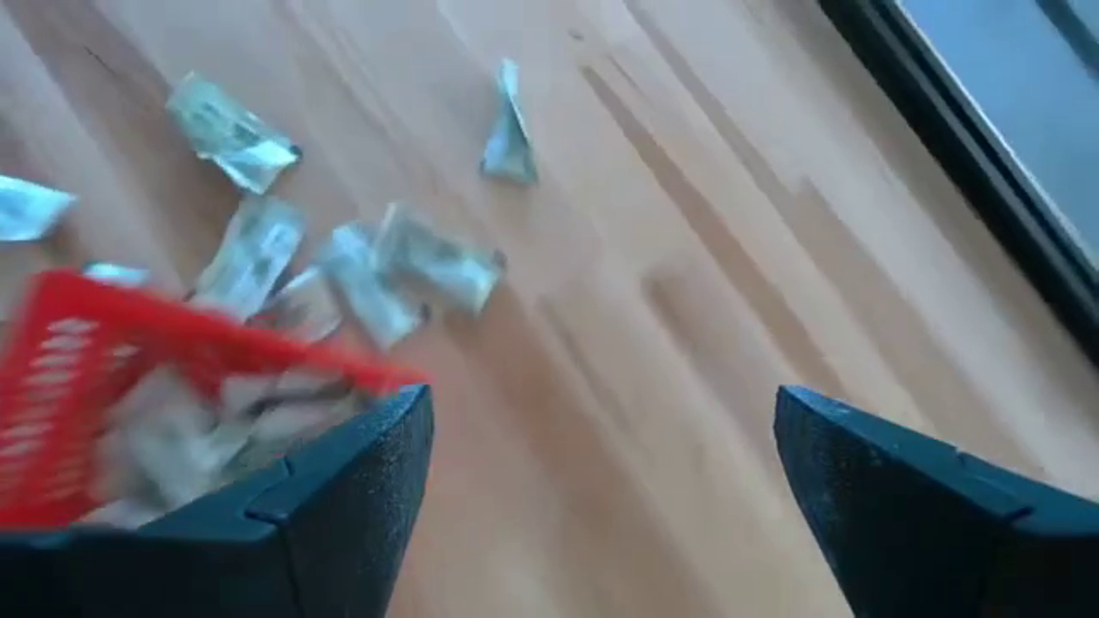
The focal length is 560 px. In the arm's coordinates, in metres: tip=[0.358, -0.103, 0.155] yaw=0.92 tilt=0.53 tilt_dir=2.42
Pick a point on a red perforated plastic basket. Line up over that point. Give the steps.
Red perforated plastic basket: pixel (97, 332)
Where the gripper would land: (567, 405)
Error right in the image ≈ -0.189 m
Error up in the image ≈ 0.027 m
Image right, in the arm's axes = (cos(yaw), sin(yaw)) = (cos(0.92), sin(0.92)) = (0.606, 0.796)
Image up, in the arm's axes = (-sin(yaw), cos(yaw)) = (-0.796, 0.606)
Move = error right × image right + error up × image up = -0.189 × (0.606, 0.796) + 0.027 × (-0.796, 0.606) = (-0.136, -0.134) m
Target = tip + move = (0.358, -0.103) + (-0.136, -0.134) = (0.222, -0.237) m
Distance to move = √((-0.136)² + (-0.134)²) = 0.191 m
Lined up already (within 0.02 m)? 0.191 ≥ 0.02, so no
